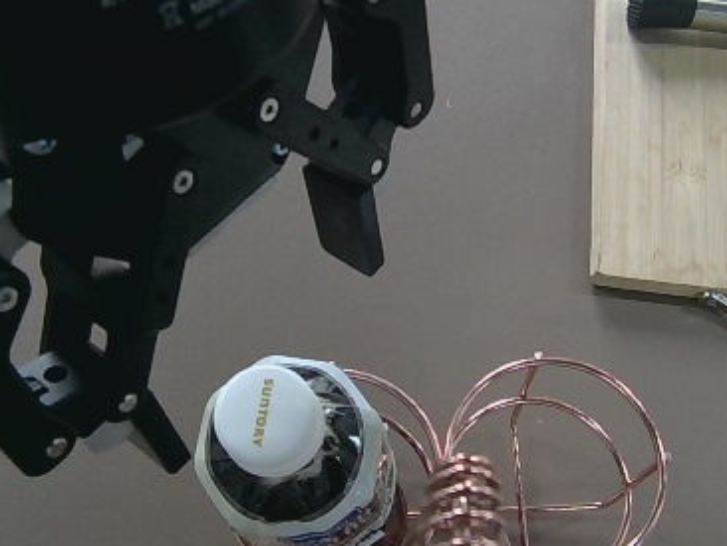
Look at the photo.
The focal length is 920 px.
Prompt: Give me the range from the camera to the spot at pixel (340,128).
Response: 0.236 m

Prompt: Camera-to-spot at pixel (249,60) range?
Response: 0.174 m

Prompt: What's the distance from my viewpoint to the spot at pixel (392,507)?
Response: 0.374 m

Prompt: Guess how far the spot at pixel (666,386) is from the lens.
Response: 0.493 m

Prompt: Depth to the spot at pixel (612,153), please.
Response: 0.533 m

